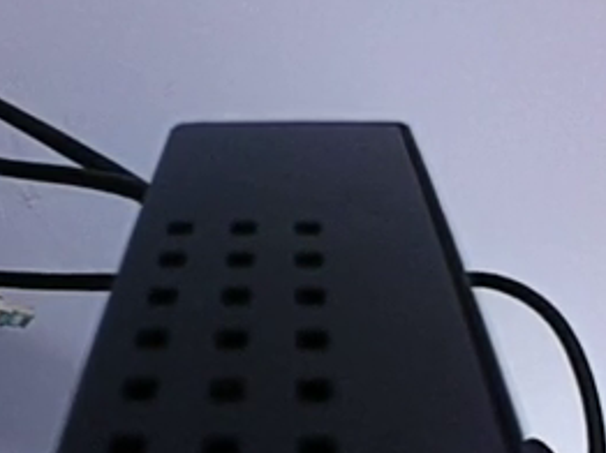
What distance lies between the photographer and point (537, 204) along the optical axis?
727 millimetres

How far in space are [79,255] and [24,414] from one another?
0.14 m

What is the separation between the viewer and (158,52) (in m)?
0.65

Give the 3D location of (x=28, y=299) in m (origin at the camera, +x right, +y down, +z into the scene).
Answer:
(-0.221, 0.055, 0.608)

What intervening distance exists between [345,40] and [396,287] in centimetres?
65.2

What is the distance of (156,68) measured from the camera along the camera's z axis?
0.65m

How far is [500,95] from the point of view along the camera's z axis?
72.3 centimetres

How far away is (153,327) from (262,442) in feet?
0.04

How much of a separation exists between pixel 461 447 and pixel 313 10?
67.0 centimetres

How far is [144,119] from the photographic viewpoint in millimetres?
648

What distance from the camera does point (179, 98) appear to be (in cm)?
65.5

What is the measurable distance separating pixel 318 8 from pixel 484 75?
166mm

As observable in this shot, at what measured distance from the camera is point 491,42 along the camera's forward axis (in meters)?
0.72

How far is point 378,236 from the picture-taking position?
0.223ft

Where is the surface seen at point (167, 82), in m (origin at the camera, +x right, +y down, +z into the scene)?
(-0.113, -0.123, 0.654)

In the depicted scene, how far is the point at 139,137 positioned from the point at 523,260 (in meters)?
0.36

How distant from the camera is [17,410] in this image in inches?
23.49

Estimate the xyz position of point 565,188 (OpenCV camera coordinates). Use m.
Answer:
(0.252, -0.041, 0.734)
